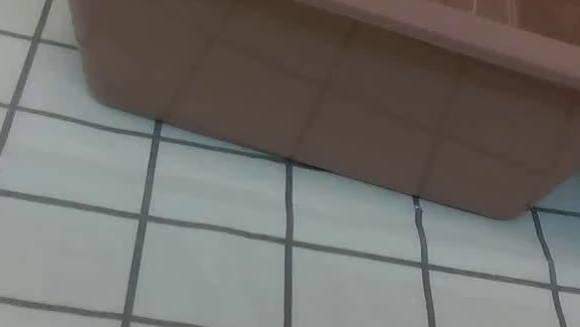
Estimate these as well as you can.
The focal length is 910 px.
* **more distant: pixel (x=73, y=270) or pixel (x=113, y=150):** Pixel (x=113, y=150)
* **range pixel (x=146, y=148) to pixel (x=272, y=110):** 0.046 meters
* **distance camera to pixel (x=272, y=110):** 0.298 meters
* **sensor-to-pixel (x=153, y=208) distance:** 0.288 meters
